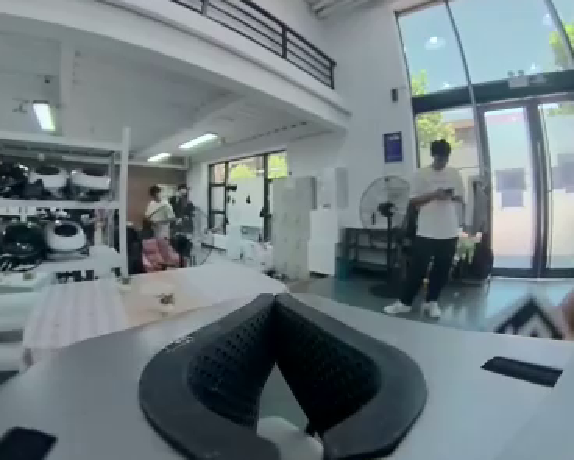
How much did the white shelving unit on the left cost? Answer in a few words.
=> Can't tell from the photo.
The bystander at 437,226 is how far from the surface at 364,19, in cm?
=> Around 399 centimetres
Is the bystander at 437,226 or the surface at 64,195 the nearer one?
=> The surface at 64,195
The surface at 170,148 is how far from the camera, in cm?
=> Around 457 centimetres
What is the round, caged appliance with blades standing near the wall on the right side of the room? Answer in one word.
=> Fan
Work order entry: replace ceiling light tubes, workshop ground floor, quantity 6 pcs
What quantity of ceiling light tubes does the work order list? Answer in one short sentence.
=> The work order lists 6 pcs.
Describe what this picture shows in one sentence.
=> A wide-angle view from a black gripper over a pale table shows a bright, high-ceilinged workshop with shelves of equipment, cabinets, glass doors and a few people in the background.
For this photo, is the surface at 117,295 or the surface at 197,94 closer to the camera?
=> The surface at 117,295
